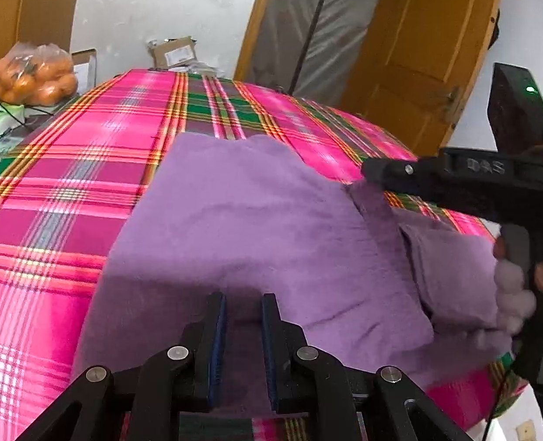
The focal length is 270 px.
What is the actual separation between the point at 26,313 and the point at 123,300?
0.059 metres

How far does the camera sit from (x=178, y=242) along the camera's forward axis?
141 mm

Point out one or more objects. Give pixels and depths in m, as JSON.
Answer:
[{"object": "purple fleece garment", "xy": [248, 228], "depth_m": 0.167}, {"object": "pink plaid bed cover", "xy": [29, 237], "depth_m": 0.120}]

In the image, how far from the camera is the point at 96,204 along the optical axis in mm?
163

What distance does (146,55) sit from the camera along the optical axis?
1.112m

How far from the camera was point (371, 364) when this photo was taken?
0.123 m

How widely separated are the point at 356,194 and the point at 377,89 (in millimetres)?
1506

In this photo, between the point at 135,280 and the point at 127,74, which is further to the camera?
the point at 127,74

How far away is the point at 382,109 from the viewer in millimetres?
1362

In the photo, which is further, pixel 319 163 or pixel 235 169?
pixel 319 163

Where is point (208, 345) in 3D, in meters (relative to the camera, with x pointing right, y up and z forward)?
(-0.020, -0.041, 0.080)

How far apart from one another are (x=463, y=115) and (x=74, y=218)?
1346 millimetres

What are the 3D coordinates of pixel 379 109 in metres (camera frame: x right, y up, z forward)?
(0.635, 0.638, 1.382)

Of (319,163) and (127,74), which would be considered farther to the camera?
(127,74)

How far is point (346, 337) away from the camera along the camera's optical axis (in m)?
0.132

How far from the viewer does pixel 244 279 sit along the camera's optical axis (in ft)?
0.460

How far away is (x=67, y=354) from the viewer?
0.279 ft

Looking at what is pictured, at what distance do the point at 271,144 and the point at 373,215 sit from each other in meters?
0.114
